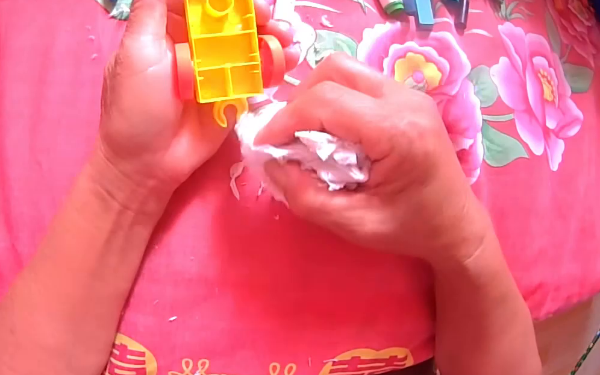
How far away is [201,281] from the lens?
0.213 m

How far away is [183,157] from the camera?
178mm

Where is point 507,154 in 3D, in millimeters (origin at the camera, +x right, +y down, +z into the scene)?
(158, -23, 246)

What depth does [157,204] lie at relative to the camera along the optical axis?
0.186 m

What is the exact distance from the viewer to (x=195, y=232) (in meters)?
0.210

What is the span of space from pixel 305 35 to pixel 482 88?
0.446 feet

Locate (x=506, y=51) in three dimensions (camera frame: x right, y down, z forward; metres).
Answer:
(0.170, -0.103, 0.248)

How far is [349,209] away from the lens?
15.7cm

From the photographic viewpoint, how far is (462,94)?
0.759 ft

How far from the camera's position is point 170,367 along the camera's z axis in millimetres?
220

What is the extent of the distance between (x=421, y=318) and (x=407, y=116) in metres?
0.167

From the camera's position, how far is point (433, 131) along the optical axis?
14.2 cm

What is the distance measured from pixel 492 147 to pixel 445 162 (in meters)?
0.127

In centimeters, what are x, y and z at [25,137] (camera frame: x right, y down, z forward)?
(-17.4, -3.2, 18.8)

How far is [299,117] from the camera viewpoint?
151mm

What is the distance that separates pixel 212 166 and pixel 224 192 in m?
0.017

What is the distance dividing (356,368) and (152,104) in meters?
0.217
